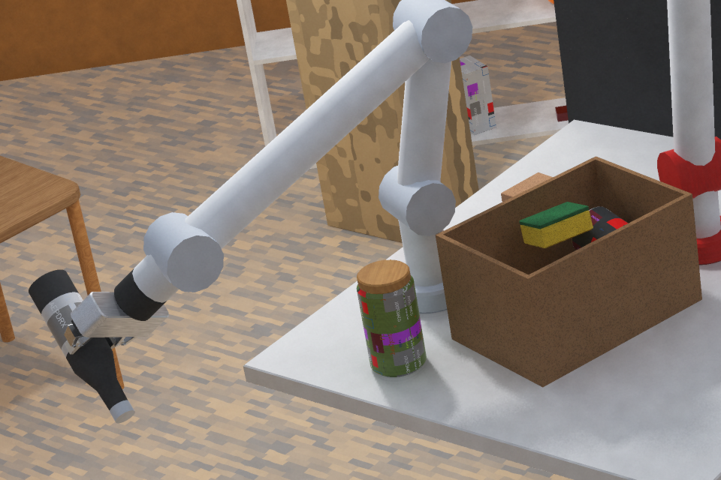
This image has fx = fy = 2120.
(1) dist the jar at pixel (390, 318) to the bottle at pixel (90, 356) in m?
Solution: 0.41
(2) From the sponge at pixel (556, 224), how far is the surface at (420, 339) in m?
Solution: 0.25
(3) For this image, is the sponge at pixel (556, 224) less than 2 m away from the camera? (yes/no)
Solution: no
(4) If I drew a straight line from the surface at (190, 227) to the surface at (391, 296), how long would it be in m?
Solution: 0.30
(5) how far between the surface at (382, 34) and the surface at (78, 163)
In m, please.
Solution: 1.21
(6) Kindly provide the distance between the surface at (571, 229) and the surface at (512, 187). In m, please.
Solution: 0.29
(7) The bottle at pixel (90, 356) nearer to the lens than the surface at (78, 163)? (yes/no)
Solution: yes
